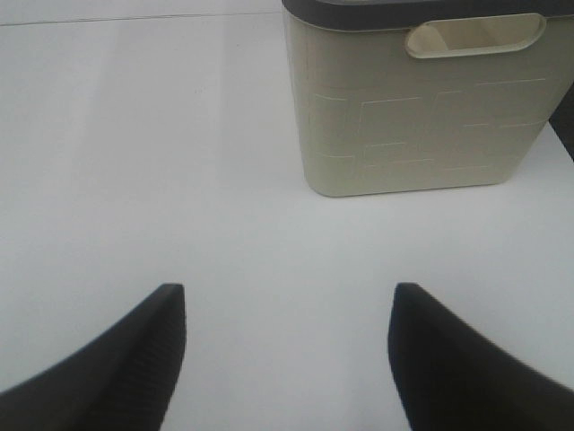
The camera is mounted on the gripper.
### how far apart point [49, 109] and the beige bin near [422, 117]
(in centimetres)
Around 43.3 cm, point to point.

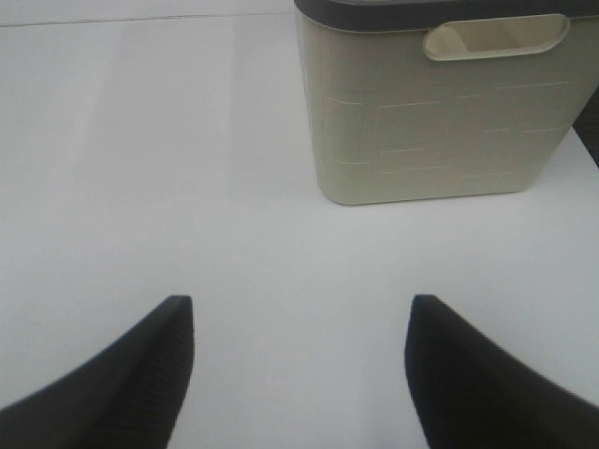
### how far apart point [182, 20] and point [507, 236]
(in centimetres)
Around 51.4 cm, point to point.

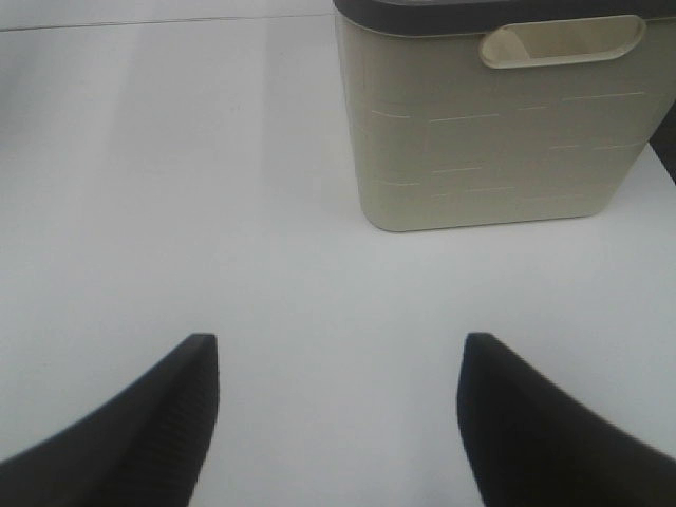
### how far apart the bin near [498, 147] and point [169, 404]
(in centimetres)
Around 31.6 cm, point to point.

